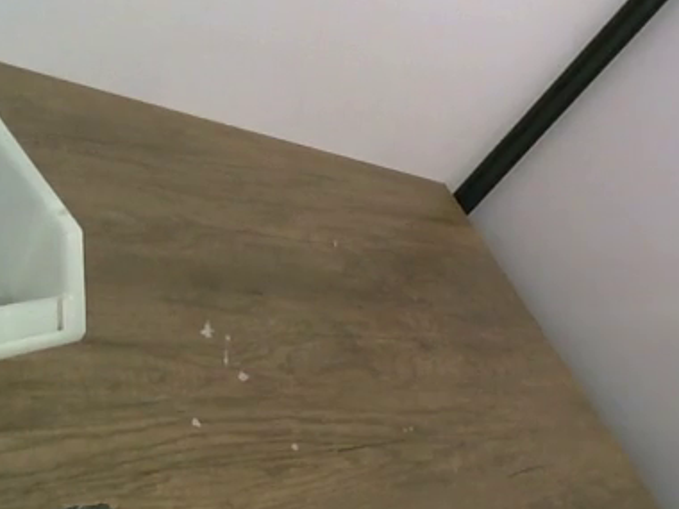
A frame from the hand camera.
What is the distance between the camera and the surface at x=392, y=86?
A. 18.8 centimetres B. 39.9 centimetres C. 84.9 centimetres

C.

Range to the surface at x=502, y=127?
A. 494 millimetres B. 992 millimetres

B.

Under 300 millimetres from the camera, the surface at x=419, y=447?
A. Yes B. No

B.

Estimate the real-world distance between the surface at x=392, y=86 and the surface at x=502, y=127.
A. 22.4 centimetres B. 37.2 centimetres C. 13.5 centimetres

A.

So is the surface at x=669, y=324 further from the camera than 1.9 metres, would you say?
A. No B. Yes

A.

